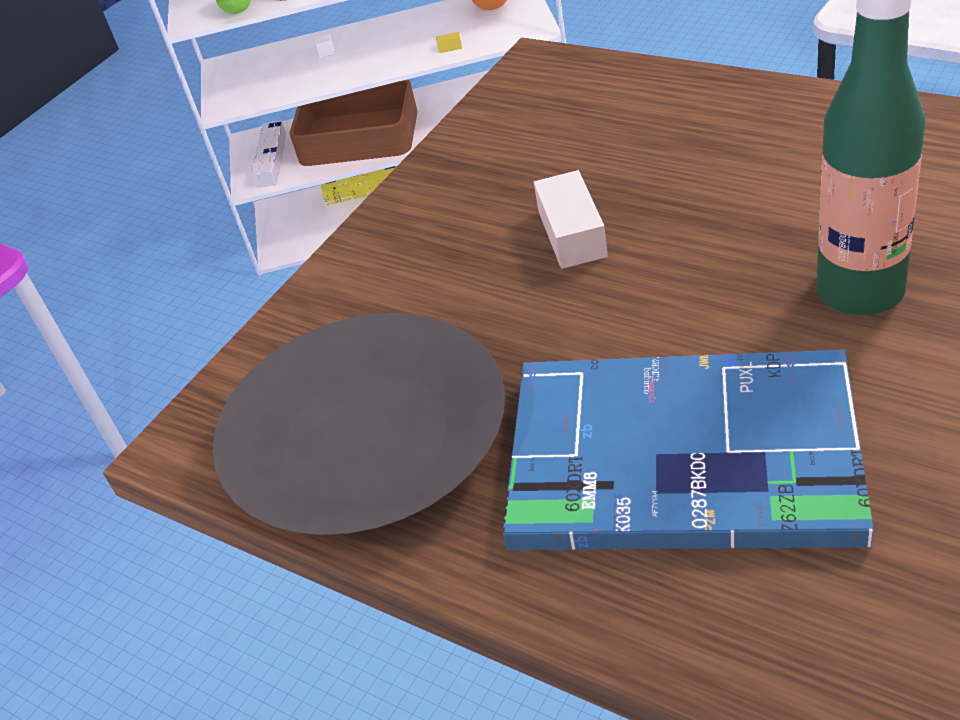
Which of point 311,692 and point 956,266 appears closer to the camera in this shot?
point 956,266

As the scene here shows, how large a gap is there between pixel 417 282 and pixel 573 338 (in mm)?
145

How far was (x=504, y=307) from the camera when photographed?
85.1 cm

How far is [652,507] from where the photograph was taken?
67.6 centimetres

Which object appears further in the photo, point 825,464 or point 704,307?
point 704,307

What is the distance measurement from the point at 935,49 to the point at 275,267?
1.321m

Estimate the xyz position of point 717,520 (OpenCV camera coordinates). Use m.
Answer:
(0.138, 0.093, 0.661)

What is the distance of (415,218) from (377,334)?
0.160 meters

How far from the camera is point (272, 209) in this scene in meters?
2.531

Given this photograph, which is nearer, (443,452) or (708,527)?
(708,527)

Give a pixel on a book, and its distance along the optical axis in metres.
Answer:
(688,454), 0.700 metres

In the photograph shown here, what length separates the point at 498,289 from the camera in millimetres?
867

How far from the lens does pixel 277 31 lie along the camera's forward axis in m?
3.169

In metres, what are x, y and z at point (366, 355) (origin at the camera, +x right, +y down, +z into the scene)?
(-0.082, -0.003, 0.824)

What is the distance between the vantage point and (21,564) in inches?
75.50

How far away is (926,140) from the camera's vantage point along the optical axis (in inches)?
35.80

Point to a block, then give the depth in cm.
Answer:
[570,219], 86.4 cm

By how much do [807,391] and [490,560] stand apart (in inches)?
8.93

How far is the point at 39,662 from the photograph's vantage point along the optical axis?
69.55 inches
